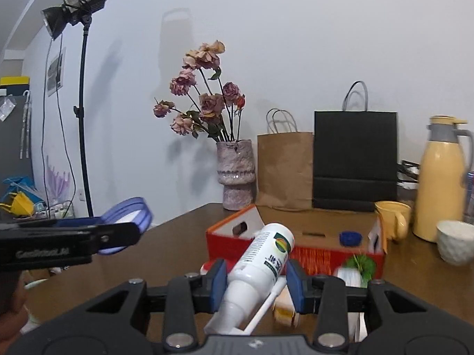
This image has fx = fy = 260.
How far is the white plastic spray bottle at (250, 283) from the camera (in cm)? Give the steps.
Real span: about 2.4 cm
Edges: (231, 270), (267, 295)
Apparent span = sqrt((267 - 231)^2 + (295 - 270)^2) = 44 px
Distance from the camera = focal length * real span / apparent span = 260 * 2.4 / 44 = 14.2 cm
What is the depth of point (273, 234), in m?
0.17
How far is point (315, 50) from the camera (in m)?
0.75
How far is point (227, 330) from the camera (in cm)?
10.9
